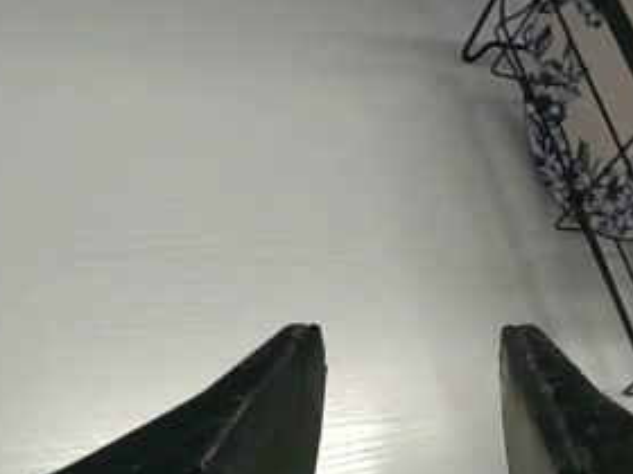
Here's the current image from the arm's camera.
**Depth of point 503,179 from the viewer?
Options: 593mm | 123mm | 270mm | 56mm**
593mm

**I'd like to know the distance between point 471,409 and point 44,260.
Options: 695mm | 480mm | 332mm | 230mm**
230mm

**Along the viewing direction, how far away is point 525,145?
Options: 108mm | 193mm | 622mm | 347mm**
622mm

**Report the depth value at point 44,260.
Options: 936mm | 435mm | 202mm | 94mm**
435mm

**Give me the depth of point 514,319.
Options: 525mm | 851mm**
525mm

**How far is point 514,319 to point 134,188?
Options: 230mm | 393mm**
230mm

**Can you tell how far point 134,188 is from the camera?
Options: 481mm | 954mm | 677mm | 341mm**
481mm

